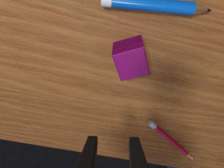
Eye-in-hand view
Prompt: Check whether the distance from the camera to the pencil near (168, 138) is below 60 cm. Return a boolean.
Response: True

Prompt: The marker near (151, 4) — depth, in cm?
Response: 16.5 cm

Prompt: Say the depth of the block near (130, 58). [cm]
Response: 17.6 cm

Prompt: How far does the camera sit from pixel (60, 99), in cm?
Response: 25.8 cm

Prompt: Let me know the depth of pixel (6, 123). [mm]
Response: 295 mm

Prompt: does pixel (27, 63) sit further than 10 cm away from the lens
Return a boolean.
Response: True

